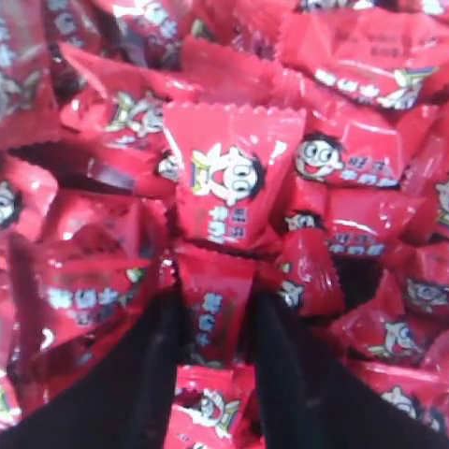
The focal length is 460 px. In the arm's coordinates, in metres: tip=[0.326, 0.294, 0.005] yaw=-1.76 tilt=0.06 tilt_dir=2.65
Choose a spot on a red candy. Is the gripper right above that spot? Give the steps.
Red candy: at (234, 163)
Spot straight below the gripper: (219, 327)
Error right in the image ~ 0.003 m
Error up in the image ~ 0.045 m
Image right, in the arm's axes = (cos(yaw), sin(yaw)) = (cos(-1.76), sin(-1.76)) = (-0.188, -0.982)
Image up, in the arm's axes = (-sin(yaw), cos(yaw)) = (0.982, -0.188)
Move = error right * image right + error up * image up = 0.003 * (-0.188, -0.982) + 0.045 * (0.982, -0.188) = (0.044, -0.011) m
New position = tip + move = (0.326, 0.294) + (0.044, -0.011) = (0.370, 0.283) m
Length of the move = sqrt(0.044**2 + (-0.011)**2) = 0.045 m
Lined up (within 0.02 m)? 0.045 >= 0.02, so no
